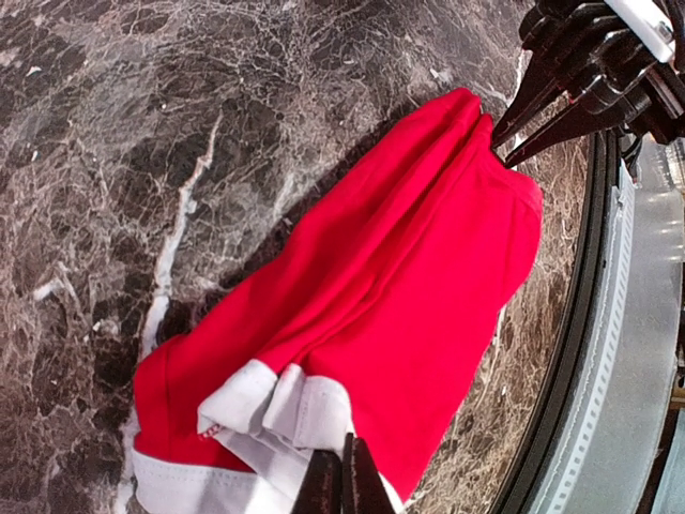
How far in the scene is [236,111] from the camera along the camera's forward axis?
129mm

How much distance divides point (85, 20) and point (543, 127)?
0.697 feet

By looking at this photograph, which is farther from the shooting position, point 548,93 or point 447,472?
point 447,472

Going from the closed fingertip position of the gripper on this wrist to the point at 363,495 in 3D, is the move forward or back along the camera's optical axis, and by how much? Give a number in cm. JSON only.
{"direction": "back", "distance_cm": 2.8}

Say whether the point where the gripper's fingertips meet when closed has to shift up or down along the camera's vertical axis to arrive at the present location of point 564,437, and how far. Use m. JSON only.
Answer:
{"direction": "down", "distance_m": 0.083}

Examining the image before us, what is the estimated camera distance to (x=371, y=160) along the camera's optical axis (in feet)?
0.460

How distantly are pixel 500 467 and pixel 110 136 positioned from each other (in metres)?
0.261

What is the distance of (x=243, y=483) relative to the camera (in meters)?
0.097

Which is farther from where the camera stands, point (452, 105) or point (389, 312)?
point (452, 105)

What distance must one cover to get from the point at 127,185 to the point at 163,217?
0.056 feet

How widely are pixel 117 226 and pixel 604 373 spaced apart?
1.209ft

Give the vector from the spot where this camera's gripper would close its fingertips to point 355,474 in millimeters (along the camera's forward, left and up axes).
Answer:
(-20, -3, 6)

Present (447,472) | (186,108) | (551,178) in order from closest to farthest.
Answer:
(186,108) < (447,472) < (551,178)

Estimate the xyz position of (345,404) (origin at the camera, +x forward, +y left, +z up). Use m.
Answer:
(0.094, -0.003, -0.040)

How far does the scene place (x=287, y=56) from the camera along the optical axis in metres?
0.141

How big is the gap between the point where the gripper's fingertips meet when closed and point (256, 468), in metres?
0.027

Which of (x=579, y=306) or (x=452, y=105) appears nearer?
(x=452, y=105)

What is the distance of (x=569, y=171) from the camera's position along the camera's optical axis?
0.252m

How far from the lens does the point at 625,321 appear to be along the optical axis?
0.290 metres

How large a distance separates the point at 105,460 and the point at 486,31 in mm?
326

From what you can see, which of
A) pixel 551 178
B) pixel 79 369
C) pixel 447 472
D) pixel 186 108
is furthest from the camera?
pixel 551 178

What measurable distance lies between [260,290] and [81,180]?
0.072m

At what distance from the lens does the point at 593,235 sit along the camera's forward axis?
265 millimetres

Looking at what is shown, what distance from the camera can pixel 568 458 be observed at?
0.225 metres

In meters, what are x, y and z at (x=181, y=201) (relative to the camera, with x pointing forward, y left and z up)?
(0.118, 0.052, 0.019)

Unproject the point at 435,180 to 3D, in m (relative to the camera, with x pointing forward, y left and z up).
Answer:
(0.144, -0.041, 0.032)

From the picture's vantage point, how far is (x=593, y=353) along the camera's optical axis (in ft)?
0.795
